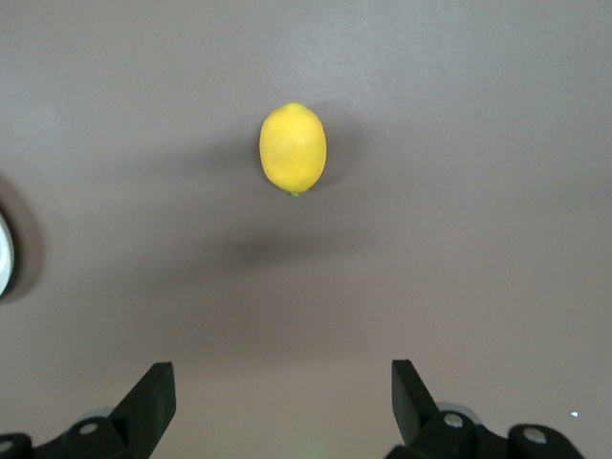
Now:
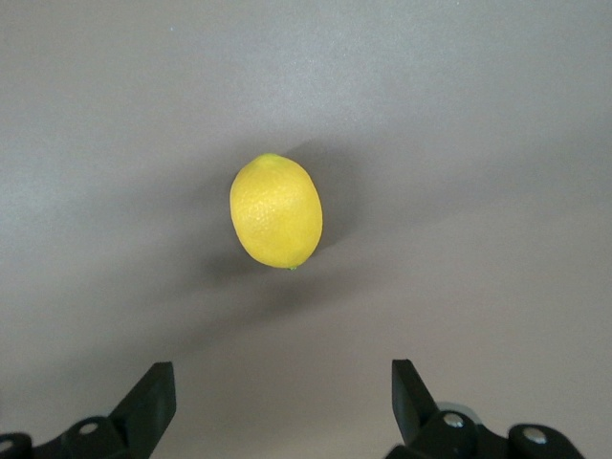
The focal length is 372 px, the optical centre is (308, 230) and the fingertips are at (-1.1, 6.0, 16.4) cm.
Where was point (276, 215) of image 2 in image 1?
[293, 147]
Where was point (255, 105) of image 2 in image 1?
[292, 65]
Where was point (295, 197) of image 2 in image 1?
[309, 137]
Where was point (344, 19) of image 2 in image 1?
[371, 12]
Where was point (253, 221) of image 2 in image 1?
[276, 148]
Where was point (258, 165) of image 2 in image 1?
[287, 109]
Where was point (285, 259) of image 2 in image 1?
[292, 183]
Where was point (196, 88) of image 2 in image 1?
[250, 43]
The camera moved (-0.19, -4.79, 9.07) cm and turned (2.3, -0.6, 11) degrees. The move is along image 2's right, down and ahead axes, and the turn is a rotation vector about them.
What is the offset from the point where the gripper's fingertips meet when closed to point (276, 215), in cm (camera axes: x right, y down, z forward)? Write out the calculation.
Same point in image 1: (293, 147)
Lens distortion: small
With the camera's turn undone = (293, 147) rotated by (-2.3, 0.6, -11) degrees = (283, 166)
Shift in y = 166 - 215 = -49 px
Pixels from centre = 166 - 230 = -64 px
Depth = (focal length · move down - pixels from centre · move ahead) / shift = (372 · (-4.79) - (-64) · 9.07) / (-49) = (-1781.88 - (-580.48)) / (-49) = -1201.4 / (-49) = 24.5 cm
Right of the camera = (x - centre x) · depth / focal length = (276 - 308) · 24.5 / 372 = -2.1 cm
Down from the camera = (y - centre y) · depth / focal length = (215 - 230) · 24.5 / 372 = -1.0 cm
Offset = (right, down, depth) - fingertips = (-2.1, -1.0, 24.5) - (-1.1, 6.0, 16.4) = (-1.0, -7.0, 8.1) cm
Between the fingers? no
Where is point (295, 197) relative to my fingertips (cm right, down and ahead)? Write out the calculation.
Same point in image 1: (309, 137)
Lens distortion: small
With the camera's turn undone = (309, 137) rotated by (-2.3, 0.6, -11) degrees = (297, 154)
Shift in y = 154 - 197 = -43 px
Pixels from centre = 154 - 230 = -76 px
Depth = (focal length · move down - pixels from centre · move ahead) / shift = (372 · (-4.79) - (-76) · 9.07) / (-43) = (-1781.88 - (-689.32)) / (-43) = -1092.56 / (-43) = 25.4 cm
Right of the camera = (x - centre x) · depth / focal length = (295 - 308) · 25.4 / 372 = -0.9 cm
Down from the camera = (y - centre y) · depth / focal length = (197 - 230) · 25.4 / 372 = -2.3 cm
Offset = (right, down, depth) - fingertips = (-0.9, -2.3, 25.4) - (-1.1, 6.0, 16.4) = (0.2, -8.3, 9.0) cm
Between the fingers? no
